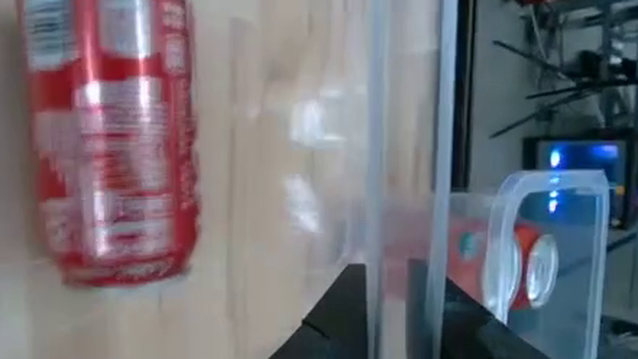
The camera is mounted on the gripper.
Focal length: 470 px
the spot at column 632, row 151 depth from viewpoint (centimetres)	231
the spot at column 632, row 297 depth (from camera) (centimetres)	364
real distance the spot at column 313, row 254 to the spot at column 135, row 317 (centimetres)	13
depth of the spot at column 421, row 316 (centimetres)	8
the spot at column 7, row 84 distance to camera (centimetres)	21
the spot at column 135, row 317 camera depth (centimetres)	25
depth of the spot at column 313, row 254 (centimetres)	34
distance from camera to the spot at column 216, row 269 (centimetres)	28
